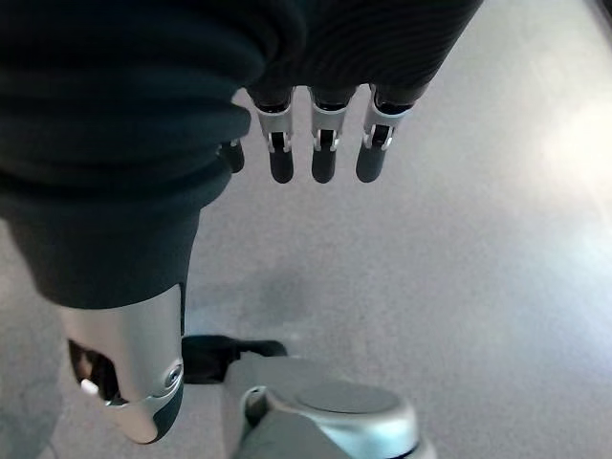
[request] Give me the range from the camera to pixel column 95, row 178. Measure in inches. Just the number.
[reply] 2.5
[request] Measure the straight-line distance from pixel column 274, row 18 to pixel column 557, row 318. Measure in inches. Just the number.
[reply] 29.6
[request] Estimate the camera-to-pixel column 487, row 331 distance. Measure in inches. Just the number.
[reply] 22.0
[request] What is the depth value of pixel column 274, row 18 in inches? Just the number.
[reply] 2.4
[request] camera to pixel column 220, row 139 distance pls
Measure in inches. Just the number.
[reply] 2.9
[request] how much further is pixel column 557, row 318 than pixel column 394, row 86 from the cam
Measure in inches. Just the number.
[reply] 18.9
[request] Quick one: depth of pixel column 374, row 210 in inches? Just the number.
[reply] 22.7
